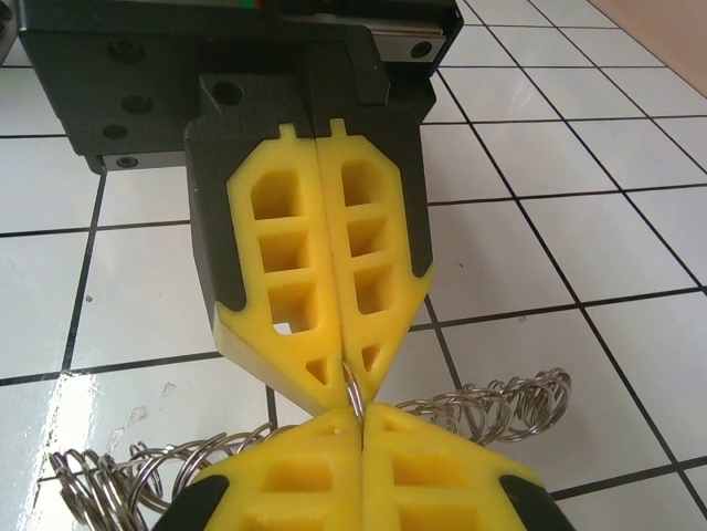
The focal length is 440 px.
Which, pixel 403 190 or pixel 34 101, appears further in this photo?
pixel 34 101

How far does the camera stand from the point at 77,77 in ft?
0.288

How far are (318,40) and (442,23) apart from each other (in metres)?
0.043

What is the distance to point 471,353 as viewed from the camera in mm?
251

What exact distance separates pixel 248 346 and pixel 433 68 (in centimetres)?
10.1

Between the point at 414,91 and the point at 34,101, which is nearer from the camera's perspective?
the point at 414,91

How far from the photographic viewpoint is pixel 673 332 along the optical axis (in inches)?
10.88

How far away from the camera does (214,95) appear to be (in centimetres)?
9.1

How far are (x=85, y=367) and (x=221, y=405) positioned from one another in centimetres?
7.3

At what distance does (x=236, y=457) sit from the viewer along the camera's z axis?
0.229 feet

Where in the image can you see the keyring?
[497,404]

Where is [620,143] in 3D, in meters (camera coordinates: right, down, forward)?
(0.251, -0.119, 0.405)

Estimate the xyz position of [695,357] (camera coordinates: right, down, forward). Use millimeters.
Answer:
(211, 54, 266)

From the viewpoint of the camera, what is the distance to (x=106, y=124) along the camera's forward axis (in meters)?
0.101

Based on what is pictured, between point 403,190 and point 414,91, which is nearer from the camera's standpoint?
point 403,190

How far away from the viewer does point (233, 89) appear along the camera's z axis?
9.6 cm

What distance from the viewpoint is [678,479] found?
0.721ft
